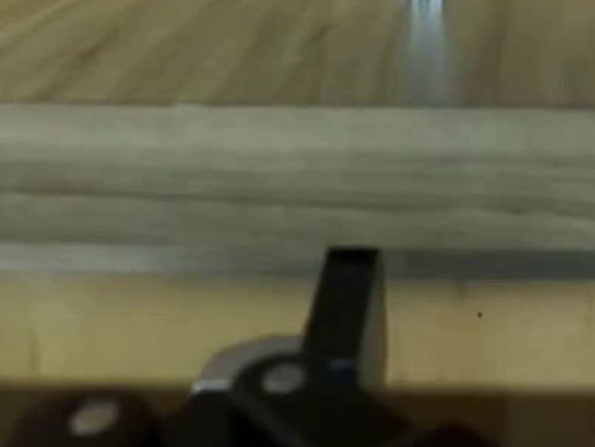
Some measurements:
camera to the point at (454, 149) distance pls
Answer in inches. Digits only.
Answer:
5.6
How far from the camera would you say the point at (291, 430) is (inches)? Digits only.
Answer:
4.3
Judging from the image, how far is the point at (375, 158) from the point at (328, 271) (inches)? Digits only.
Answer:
0.6
